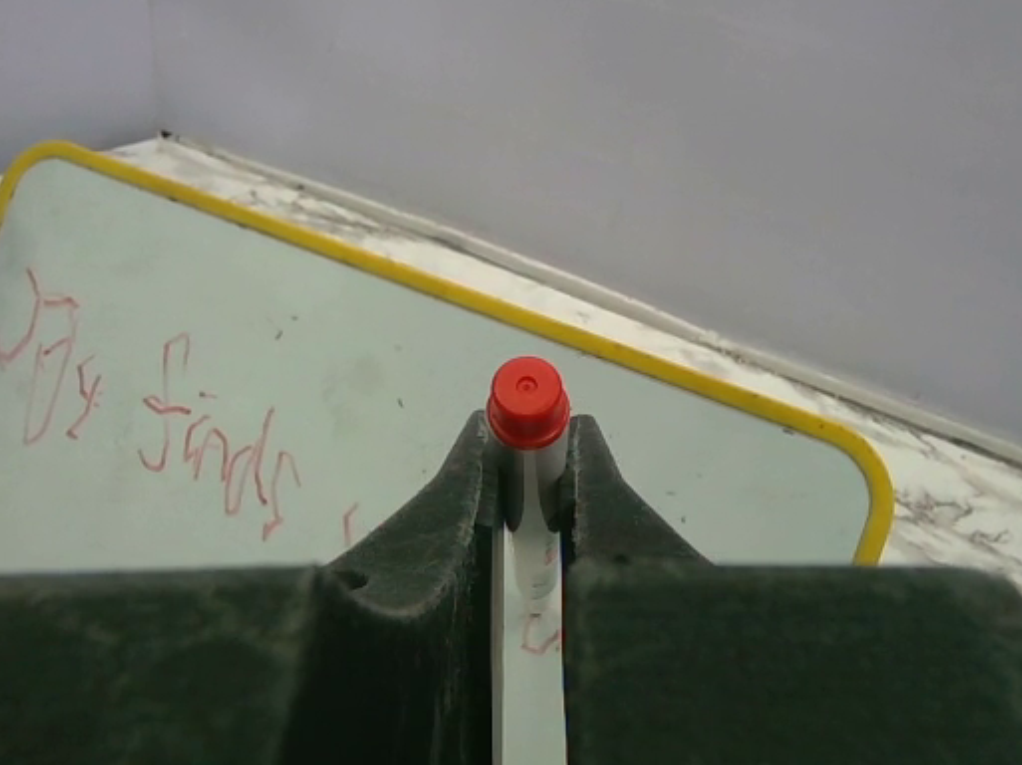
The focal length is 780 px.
What horizontal direction, left or right, takes the red marker cap at pixel [526, 411] to the whiteboard at pixel [182, 377] in this picture? Format: JSON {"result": "left"}
Relative to where the red marker cap at pixel [526, 411] is, is the whiteboard at pixel [182, 377] farther from the lens or closer to it? Format: JSON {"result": "farther"}
